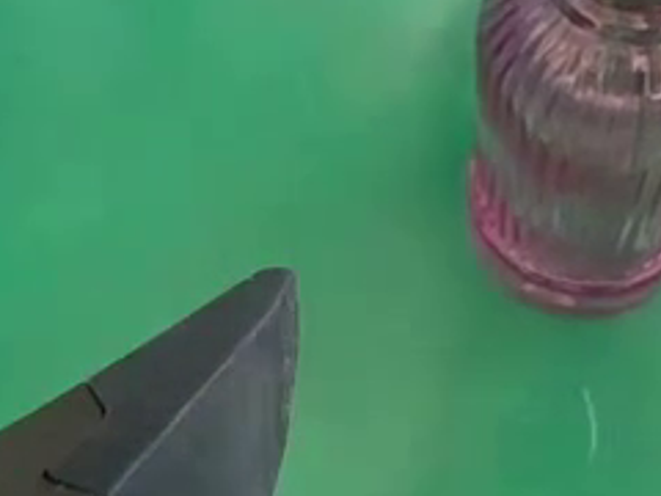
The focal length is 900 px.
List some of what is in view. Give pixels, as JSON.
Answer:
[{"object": "pink glass vase", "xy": [607, 114]}]

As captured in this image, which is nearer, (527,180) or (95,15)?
(527,180)

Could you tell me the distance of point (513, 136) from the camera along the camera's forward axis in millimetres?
191

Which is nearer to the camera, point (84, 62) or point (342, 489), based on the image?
point (342, 489)

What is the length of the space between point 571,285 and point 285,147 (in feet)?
0.330

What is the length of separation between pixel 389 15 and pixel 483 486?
6.10 inches

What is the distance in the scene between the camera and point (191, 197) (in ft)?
0.914

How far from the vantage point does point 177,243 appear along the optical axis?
273 mm

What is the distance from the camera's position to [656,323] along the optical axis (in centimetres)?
24.2

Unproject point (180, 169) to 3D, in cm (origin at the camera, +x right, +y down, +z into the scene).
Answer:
(-4.5, -2.5, 28.3)

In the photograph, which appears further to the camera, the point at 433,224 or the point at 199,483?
the point at 433,224

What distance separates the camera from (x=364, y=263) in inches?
10.31

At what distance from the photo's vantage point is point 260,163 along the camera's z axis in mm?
280

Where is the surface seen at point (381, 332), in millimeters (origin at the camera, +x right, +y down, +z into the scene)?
(15, 23, 253)

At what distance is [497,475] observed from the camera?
0.762ft

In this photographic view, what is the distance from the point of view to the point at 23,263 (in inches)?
10.90

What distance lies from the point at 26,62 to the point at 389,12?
4.82 inches

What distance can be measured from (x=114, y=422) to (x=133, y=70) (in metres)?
0.246
